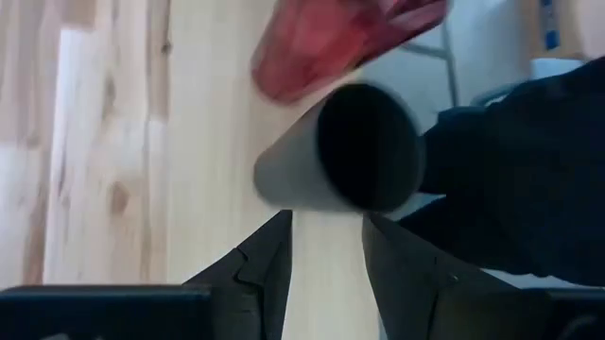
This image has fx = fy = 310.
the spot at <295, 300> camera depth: 0.274 meters.
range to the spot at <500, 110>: 0.758 meters.
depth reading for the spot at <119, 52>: 0.375 meters.
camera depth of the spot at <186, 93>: 0.259 meters.
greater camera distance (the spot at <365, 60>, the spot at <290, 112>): The spot at <290, 112>.
